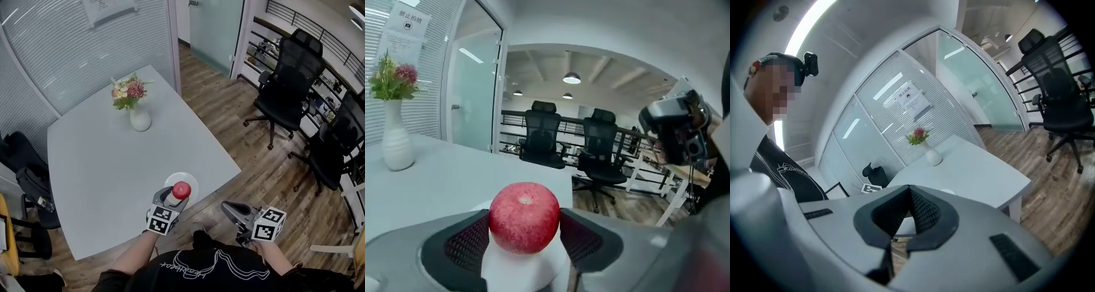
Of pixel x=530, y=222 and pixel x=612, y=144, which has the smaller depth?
pixel x=530, y=222

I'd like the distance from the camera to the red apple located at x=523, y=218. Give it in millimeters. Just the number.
69

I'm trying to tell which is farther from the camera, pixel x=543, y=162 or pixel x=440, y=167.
pixel x=543, y=162

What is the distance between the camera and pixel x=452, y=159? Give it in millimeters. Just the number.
302

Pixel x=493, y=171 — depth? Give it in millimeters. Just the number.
293

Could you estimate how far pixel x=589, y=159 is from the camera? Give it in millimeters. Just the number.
1536

